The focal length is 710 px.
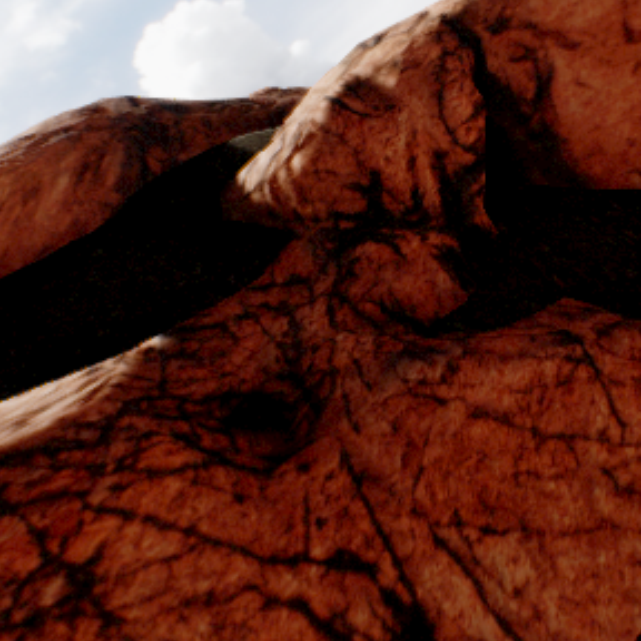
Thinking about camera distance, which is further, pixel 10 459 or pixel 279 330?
pixel 279 330

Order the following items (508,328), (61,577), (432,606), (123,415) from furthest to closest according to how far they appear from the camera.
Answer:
(508,328)
(123,415)
(432,606)
(61,577)

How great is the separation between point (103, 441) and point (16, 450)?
43 centimetres

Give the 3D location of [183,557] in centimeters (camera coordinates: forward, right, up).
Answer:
(422, -64, -116)

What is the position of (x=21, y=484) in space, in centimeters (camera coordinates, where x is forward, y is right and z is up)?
(438, -150, -78)

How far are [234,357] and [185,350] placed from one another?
0.36m

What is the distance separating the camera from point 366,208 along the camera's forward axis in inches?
242

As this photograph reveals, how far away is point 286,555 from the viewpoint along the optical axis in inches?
174

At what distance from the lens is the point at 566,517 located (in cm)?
451

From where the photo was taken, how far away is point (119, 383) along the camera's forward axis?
5062mm

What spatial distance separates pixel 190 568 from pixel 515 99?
4749 mm

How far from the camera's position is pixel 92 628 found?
392 cm

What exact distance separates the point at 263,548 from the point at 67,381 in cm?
188

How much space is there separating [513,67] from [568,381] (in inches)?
132

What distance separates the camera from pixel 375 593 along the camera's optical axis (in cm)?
435

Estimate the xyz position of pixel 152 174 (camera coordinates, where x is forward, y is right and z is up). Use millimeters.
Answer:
(8510, -1855, 1732)

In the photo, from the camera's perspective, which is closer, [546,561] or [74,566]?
[74,566]

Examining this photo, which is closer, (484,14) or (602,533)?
(602,533)

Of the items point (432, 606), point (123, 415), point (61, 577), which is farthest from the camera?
point (123, 415)

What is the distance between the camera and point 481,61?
21.3 feet

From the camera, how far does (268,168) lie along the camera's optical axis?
6.76 metres

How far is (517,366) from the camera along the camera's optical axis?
4.92m

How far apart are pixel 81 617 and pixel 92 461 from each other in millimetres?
832
